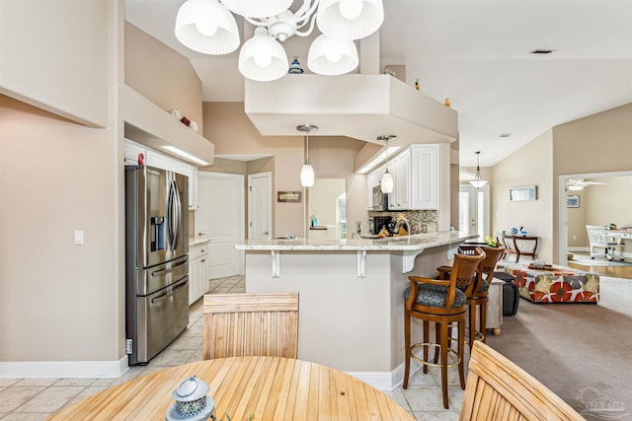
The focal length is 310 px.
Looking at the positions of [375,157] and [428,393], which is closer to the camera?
[428,393]

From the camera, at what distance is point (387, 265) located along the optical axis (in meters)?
2.44

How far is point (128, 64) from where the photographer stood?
3.20 metres

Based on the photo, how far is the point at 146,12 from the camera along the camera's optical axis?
3.11m

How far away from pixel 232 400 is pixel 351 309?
61.2 inches

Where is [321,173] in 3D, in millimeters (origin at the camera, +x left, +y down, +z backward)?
(-115, -795, -6641)

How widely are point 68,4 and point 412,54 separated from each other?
10.5 ft

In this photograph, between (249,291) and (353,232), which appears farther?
(353,232)

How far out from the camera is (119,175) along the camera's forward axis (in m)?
2.61

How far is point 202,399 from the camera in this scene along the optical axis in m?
0.77

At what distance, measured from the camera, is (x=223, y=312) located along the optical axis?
150cm

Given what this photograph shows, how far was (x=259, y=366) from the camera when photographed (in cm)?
126

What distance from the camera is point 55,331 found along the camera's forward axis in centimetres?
257

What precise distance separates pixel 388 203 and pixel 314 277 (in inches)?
116

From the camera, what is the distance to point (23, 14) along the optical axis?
193 cm

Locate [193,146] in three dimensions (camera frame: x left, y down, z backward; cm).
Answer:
(173, -90, -440)

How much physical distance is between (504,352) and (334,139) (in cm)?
484

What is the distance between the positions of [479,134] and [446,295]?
6.06 metres

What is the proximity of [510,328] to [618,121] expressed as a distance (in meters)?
5.30

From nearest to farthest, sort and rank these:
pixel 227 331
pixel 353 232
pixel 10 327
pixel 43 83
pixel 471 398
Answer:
pixel 471 398 → pixel 227 331 → pixel 43 83 → pixel 10 327 → pixel 353 232

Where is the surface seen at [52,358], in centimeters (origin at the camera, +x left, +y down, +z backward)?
(215, 121, -256)

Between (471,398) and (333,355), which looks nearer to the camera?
(471,398)

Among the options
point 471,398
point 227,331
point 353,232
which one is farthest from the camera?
point 353,232
